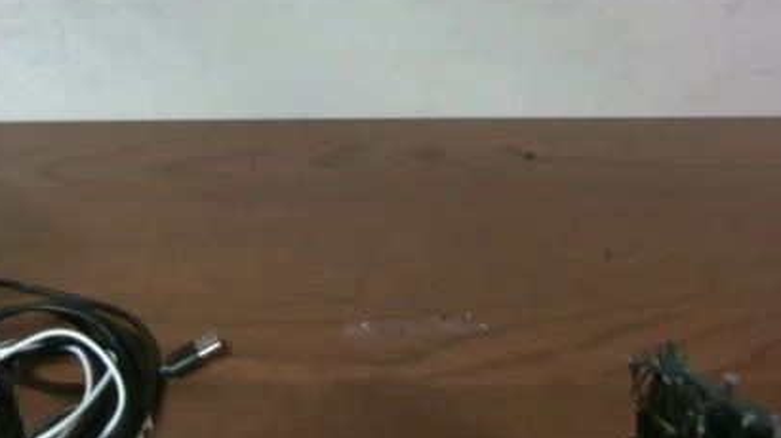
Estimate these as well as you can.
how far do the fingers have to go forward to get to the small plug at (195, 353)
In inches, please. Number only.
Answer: 7.6
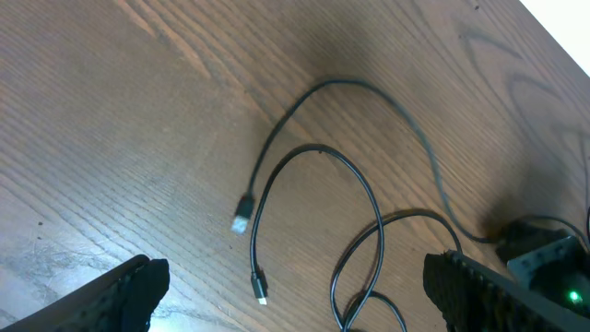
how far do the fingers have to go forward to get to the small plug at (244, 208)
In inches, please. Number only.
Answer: 6.8
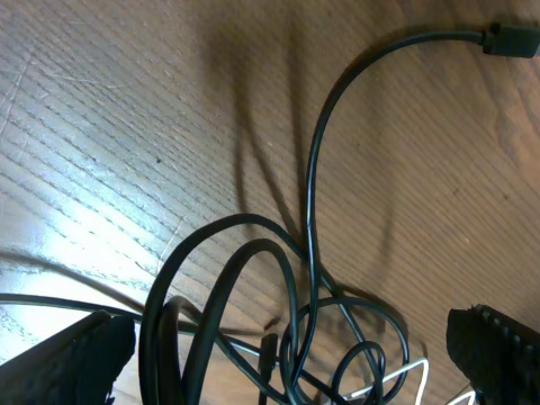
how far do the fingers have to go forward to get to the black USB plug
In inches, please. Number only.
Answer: 5.2
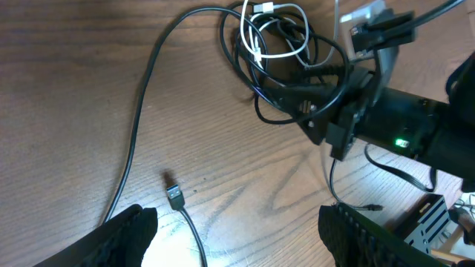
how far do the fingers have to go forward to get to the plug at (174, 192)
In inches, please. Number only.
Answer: 5.2
